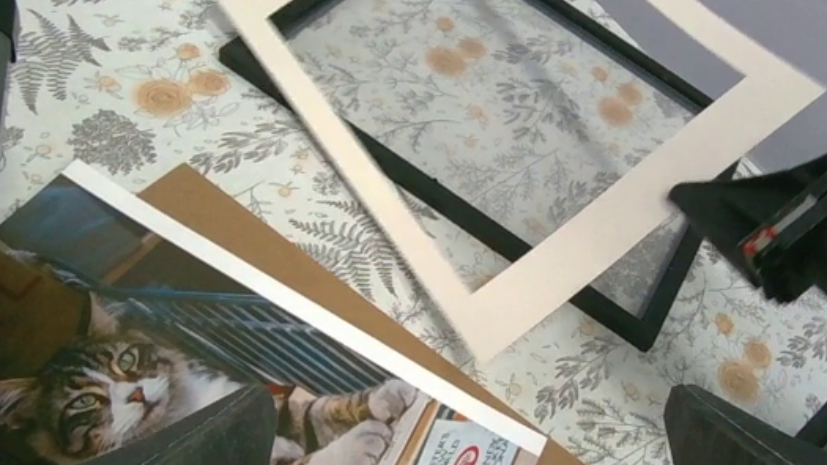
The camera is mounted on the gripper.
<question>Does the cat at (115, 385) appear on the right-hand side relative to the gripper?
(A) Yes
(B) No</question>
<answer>(B) No</answer>
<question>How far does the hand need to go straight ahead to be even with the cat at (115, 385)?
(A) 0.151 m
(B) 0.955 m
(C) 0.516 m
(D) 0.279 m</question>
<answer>(A) 0.151 m</answer>
